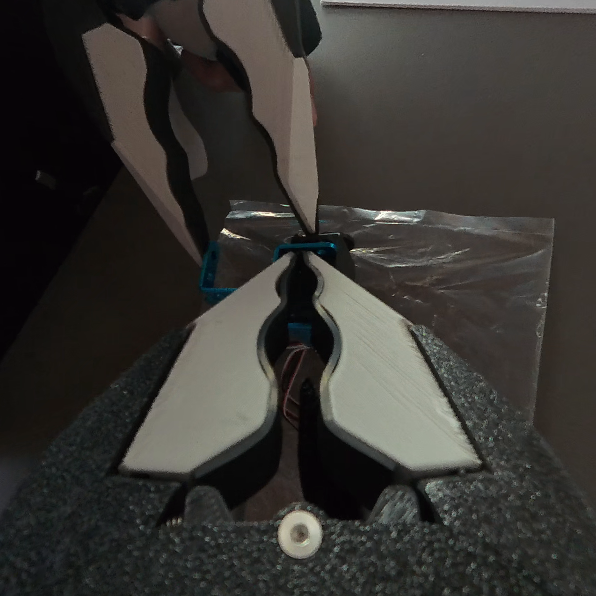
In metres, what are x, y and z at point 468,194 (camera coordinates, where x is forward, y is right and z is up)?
(0.190, 0.089, 0.053)

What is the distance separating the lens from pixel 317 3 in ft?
0.829

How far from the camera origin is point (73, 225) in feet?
0.891

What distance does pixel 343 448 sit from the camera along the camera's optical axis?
0.227ft

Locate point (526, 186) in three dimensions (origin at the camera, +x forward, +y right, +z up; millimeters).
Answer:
(181, 113, 55)

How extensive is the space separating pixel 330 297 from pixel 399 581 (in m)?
0.069

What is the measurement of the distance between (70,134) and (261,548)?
27.8 centimetres

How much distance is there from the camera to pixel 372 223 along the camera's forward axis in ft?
0.669

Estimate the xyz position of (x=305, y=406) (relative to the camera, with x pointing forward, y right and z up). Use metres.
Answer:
(0.192, 0.005, -0.055)

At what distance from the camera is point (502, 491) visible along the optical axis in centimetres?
6.0

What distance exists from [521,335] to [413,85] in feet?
0.496

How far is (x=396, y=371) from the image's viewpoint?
0.082m

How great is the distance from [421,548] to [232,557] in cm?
2.5

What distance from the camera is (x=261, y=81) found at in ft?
0.456

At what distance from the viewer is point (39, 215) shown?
0.251m

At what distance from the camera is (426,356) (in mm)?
86
